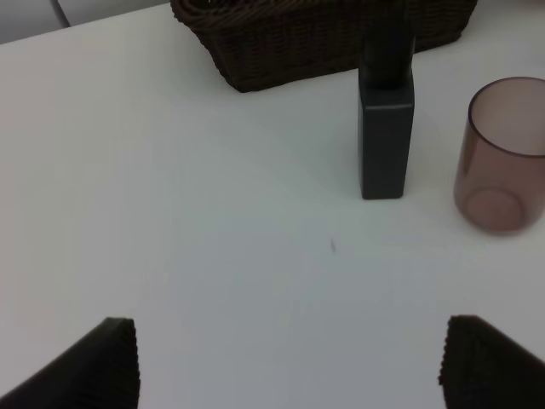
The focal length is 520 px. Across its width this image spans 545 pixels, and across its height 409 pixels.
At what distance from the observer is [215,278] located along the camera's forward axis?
40.0 cm

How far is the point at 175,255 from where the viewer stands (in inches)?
16.38

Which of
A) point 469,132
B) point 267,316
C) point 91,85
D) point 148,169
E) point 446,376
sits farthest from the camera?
point 91,85

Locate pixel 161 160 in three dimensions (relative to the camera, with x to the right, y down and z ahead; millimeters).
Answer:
(-101, -38, 476)

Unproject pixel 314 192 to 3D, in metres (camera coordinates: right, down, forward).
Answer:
(0.036, -0.007, 0.437)

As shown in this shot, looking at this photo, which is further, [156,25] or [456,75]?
[156,25]

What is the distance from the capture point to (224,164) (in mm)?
465

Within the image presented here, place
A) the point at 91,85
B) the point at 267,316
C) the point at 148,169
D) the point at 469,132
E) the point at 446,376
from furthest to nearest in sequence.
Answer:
1. the point at 91,85
2. the point at 148,169
3. the point at 267,316
4. the point at 469,132
5. the point at 446,376

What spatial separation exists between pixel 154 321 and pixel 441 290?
0.210 metres

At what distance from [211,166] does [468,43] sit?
28.6 centimetres

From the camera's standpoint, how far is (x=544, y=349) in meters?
0.342

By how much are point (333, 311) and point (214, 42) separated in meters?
0.248

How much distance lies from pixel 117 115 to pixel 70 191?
0.095 metres

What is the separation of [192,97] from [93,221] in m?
0.160

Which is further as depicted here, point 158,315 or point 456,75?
point 456,75

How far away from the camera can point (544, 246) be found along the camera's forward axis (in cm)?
38.5

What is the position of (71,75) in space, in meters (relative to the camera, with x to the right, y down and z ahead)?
(-0.213, -0.135, 0.558)

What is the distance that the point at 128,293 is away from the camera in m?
0.401

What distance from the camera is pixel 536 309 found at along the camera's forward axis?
35.8 centimetres

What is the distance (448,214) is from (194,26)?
0.255 m

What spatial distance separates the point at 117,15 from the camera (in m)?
0.611

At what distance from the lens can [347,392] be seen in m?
0.341

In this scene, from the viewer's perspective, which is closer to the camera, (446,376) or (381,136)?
(446,376)
